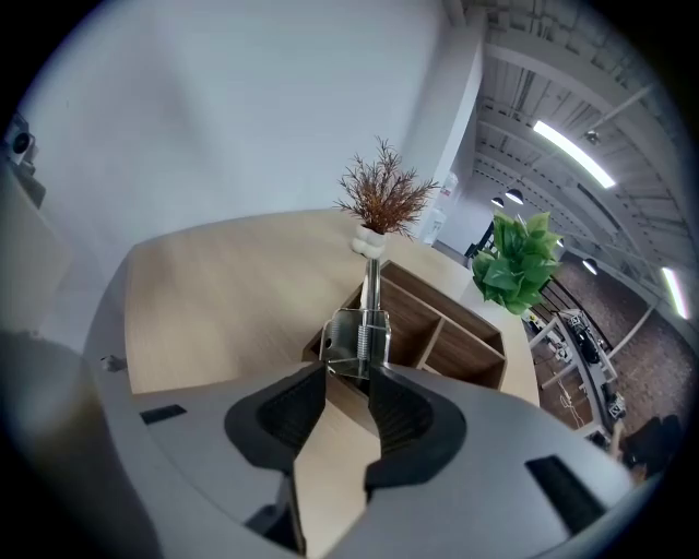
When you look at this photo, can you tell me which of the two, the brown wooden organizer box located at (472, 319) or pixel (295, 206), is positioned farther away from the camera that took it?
pixel (295, 206)
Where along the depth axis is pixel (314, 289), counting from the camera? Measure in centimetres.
31.6
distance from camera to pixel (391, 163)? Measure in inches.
12.6
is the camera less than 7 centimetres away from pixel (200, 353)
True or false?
false
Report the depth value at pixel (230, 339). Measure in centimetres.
19.3
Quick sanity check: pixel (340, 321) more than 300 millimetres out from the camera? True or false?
false
